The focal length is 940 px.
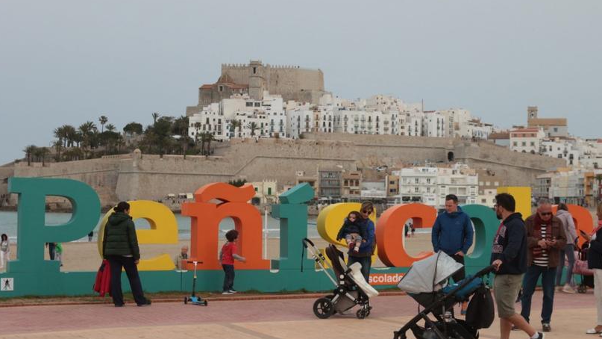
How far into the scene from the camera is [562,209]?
524 inches

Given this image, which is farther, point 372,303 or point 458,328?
point 372,303

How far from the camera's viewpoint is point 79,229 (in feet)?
39.8

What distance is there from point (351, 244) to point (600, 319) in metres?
3.12

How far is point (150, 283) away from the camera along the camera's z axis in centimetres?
1264

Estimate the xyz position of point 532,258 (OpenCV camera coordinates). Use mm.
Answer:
(2409, 929, 9811)

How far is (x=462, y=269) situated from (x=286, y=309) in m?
3.35

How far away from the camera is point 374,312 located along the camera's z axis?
11.2 meters

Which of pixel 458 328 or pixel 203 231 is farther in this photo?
pixel 203 231

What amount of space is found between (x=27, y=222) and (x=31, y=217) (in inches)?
2.9

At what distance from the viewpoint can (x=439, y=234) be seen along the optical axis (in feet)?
35.7

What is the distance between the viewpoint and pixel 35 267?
1199 centimetres

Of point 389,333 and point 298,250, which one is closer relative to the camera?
point 389,333

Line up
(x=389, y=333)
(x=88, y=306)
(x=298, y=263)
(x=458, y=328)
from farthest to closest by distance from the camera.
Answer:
(x=298, y=263), (x=88, y=306), (x=389, y=333), (x=458, y=328)

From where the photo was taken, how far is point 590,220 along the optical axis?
1522 cm

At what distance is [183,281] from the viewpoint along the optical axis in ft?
42.2

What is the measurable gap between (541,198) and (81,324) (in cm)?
510

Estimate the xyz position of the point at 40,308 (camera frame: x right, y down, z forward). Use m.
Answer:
(-3.04, 1.61, 11.04)

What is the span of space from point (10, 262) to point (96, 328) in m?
3.05

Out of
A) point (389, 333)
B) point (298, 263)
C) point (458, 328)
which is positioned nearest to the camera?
point (458, 328)

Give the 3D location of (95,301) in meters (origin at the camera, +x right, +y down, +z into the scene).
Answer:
(-2.52, 1.61, 11.60)

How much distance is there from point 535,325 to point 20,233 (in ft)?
21.1

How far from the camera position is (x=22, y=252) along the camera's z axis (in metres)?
12.0
